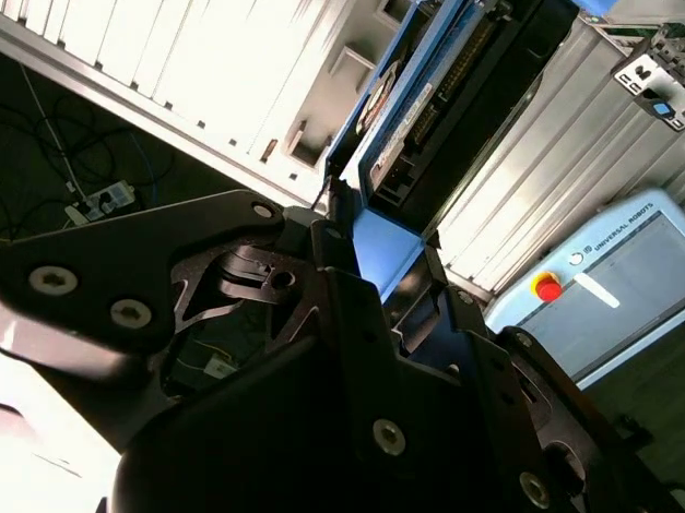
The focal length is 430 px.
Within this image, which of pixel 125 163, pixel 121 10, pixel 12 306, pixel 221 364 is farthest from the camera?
pixel 221 364

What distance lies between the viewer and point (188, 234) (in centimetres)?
8.9

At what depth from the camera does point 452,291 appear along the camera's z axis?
0.407 feet

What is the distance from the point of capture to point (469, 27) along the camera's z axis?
122 mm

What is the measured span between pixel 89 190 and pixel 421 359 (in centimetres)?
154.6

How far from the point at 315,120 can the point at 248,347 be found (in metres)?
1.373

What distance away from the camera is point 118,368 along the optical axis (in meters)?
0.063

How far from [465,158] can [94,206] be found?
1.530 metres

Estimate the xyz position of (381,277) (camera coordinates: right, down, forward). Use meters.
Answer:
(0.013, 0.007, 0.139)

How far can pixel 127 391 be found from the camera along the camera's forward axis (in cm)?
6.6

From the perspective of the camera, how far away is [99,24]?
44.0 centimetres

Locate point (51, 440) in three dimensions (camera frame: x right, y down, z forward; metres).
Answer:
(-0.045, 0.028, 0.066)

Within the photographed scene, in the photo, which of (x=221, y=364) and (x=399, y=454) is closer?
(x=399, y=454)

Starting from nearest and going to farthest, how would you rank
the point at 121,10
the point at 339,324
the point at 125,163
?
the point at 339,324
the point at 121,10
the point at 125,163

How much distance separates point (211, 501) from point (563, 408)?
0.085 m

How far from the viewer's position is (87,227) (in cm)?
7.7

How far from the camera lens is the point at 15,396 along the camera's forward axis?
0.066m

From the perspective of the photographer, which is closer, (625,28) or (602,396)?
(625,28)

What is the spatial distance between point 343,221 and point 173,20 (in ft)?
1.387

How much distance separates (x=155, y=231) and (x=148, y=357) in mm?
29

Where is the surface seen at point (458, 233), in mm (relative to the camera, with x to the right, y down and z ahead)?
(151, -31, 562)

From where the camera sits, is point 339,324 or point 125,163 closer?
point 339,324

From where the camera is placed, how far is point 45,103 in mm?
1262
